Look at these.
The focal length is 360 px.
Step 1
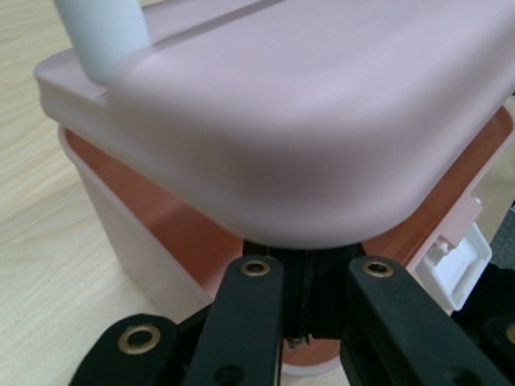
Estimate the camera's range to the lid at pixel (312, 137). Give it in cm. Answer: The distance from the camera to the lid at pixel (312, 137) is 6.8 centimetres.
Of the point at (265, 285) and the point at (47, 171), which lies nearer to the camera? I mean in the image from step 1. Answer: Of the two, the point at (265, 285) and the point at (47, 171), the one nearest the camera is the point at (265, 285).
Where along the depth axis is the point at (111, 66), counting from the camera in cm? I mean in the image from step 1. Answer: Looking through the camera, the point at (111, 66) is about 8.5 centimetres away.
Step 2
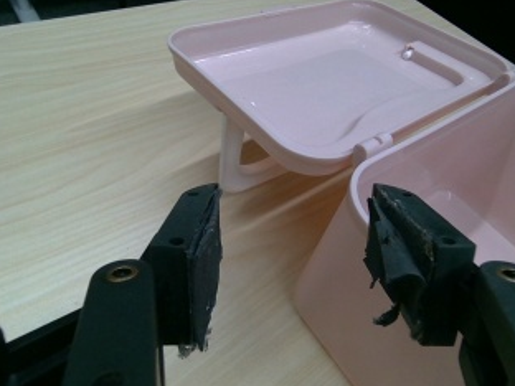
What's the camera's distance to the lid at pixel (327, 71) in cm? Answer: The lid at pixel (327, 71) sits 27.8 centimetres from the camera.
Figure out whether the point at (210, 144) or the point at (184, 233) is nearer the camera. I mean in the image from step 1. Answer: Between the point at (210, 144) and the point at (184, 233), the nearer to the camera turns out to be the point at (210, 144).
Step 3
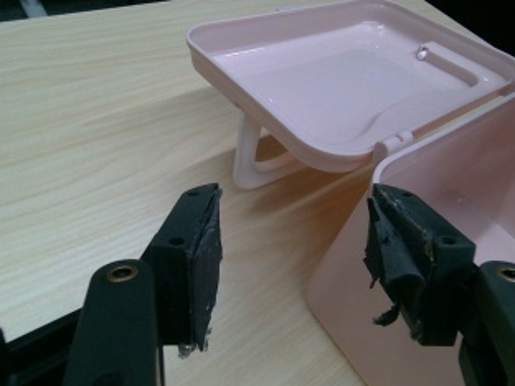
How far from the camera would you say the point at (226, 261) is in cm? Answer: In camera coordinates, the point at (226, 261) has a depth of 25.9 centimetres.
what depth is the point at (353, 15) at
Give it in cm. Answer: The depth at the point at (353, 15) is 32.6 centimetres.
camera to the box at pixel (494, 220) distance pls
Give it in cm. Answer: The box at pixel (494, 220) has a depth from the camera of 32.2 centimetres.
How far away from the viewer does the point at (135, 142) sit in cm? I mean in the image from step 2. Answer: The range from the camera to the point at (135, 142) is 31.5 centimetres.
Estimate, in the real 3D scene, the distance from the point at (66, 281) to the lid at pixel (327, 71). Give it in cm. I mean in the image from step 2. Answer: A string stretched from the point at (66, 281) to the lid at pixel (327, 71) would measure 23.9 centimetres.
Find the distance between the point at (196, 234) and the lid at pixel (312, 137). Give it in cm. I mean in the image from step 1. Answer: The lid at pixel (312, 137) lies at a distance from the point at (196, 234) of about 21.9 centimetres.
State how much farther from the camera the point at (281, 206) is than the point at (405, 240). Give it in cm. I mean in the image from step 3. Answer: Along the optical axis, the point at (281, 206) lies beyond the point at (405, 240) by 21.0 centimetres.
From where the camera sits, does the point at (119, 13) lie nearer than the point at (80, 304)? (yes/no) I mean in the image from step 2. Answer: No.
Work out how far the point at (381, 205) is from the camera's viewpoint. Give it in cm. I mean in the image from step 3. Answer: The depth of the point at (381, 205) is 10.2 centimetres.
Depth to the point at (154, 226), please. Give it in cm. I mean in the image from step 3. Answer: The distance from the camera to the point at (154, 226) is 26.5 centimetres.
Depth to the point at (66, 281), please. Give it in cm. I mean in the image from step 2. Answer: From where the picture was taken, the point at (66, 281) is about 23.5 centimetres away.
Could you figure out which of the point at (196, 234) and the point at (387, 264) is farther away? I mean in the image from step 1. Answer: Of the point at (196, 234) and the point at (387, 264), the one sitting further away is the point at (196, 234).
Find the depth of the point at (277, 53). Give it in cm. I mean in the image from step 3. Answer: The camera sees the point at (277, 53) at a depth of 28.0 centimetres.
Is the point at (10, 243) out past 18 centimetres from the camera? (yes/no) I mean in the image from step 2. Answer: Yes.
